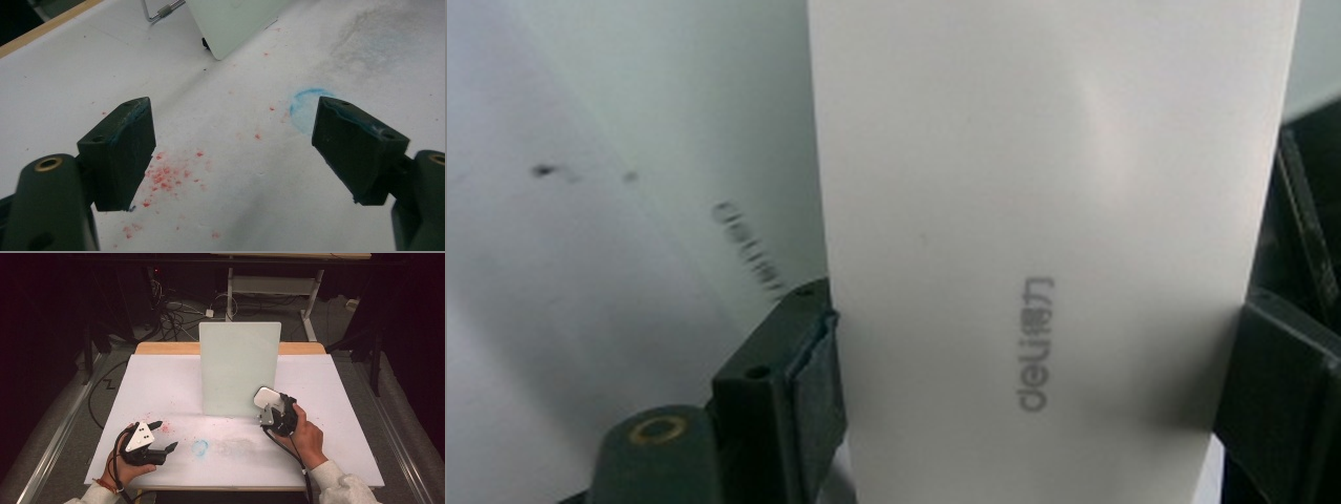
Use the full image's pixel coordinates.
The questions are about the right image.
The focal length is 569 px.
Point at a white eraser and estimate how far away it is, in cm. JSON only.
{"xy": [1042, 288], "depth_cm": 8.4}
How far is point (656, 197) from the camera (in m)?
0.110
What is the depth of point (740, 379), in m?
0.065
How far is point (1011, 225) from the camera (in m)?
0.081
